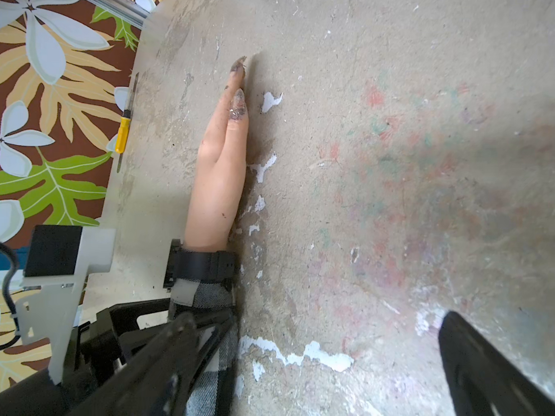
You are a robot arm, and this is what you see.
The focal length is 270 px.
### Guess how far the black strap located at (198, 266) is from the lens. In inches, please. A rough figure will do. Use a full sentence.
In this image, the depth of the black strap located at (198, 266) is roughly 9 in.

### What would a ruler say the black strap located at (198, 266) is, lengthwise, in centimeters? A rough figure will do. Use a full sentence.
Judging from the image, the black strap located at (198, 266) is about 5 cm long.

